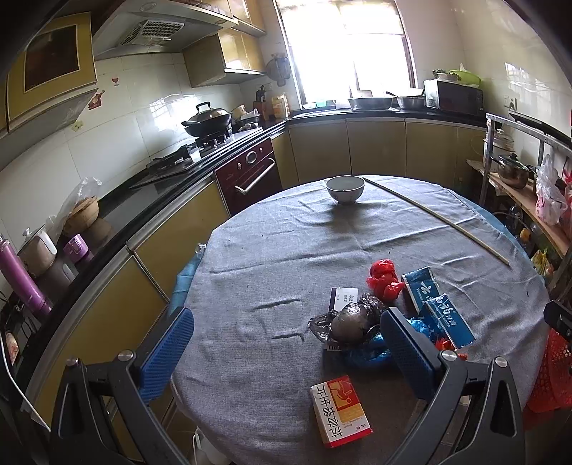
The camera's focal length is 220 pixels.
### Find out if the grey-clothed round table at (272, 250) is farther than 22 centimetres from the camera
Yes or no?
yes

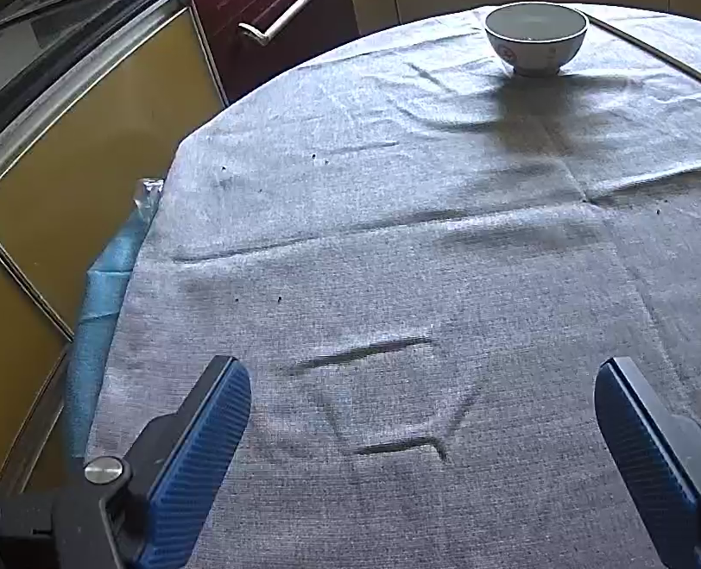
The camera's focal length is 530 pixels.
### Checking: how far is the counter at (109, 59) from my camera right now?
53.6 centimetres or so.

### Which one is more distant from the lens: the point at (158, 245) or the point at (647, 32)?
The point at (647, 32) lies farther out.

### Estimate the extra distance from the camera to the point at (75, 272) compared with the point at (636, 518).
The gap is 30.6 centimetres.

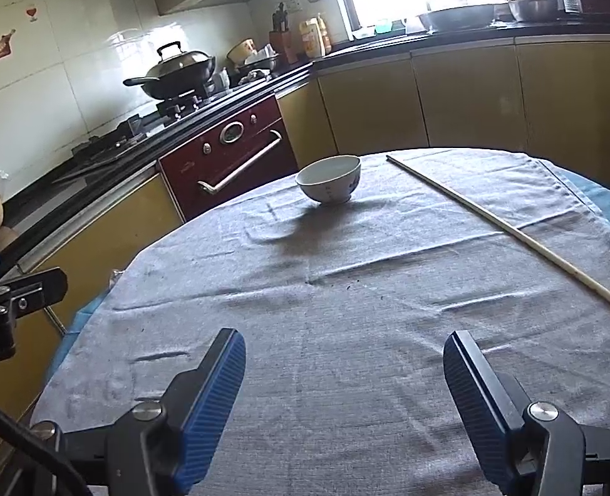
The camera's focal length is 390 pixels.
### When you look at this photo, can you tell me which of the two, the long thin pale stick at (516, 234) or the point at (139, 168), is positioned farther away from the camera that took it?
The point at (139, 168) is the more distant one.

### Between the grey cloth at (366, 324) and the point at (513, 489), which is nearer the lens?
The point at (513, 489) is the nearer one.

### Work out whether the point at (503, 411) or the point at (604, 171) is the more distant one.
The point at (604, 171) sits farther back.

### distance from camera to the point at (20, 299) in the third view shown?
Looks like 14.2 centimetres.

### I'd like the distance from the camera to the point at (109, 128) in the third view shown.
It's roughly 131.9 centimetres from the lens.

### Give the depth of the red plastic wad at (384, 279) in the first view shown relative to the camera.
Maybe 32.0 centimetres.

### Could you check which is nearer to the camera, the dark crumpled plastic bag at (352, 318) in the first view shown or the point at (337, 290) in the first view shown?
That would be the dark crumpled plastic bag at (352, 318) in the first view shown.

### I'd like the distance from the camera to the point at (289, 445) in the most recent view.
Roughly 29.6 centimetres.

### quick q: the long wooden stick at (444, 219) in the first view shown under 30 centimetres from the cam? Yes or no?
no

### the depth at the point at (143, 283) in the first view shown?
Maybe 48.2 centimetres.

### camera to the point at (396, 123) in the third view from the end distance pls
119.9 centimetres or so.

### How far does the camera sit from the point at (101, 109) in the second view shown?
Roughly 54.4 centimetres from the viewpoint.

